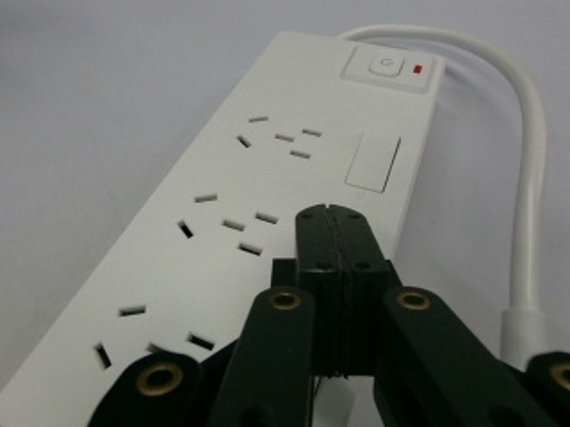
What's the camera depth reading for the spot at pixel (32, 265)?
0.151 m

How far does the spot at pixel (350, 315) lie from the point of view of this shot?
0.075 m

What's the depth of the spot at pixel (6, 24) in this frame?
0.275 m

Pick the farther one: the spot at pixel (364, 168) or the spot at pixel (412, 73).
the spot at pixel (412, 73)

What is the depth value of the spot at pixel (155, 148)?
0.187 m

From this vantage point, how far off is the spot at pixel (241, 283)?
0.114 m

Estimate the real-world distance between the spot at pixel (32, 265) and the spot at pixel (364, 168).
0.132 m

